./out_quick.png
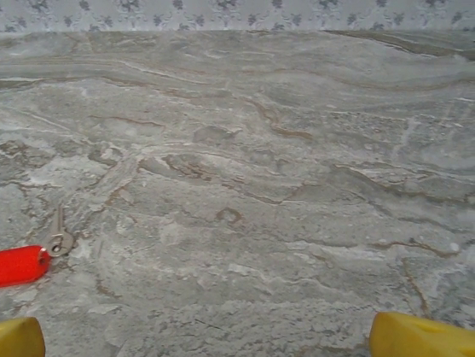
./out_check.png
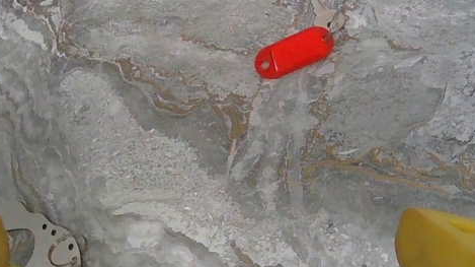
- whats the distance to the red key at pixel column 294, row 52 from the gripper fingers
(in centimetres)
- about 16.1 cm
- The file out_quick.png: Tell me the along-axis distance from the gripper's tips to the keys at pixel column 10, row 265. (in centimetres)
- about 7.7 cm
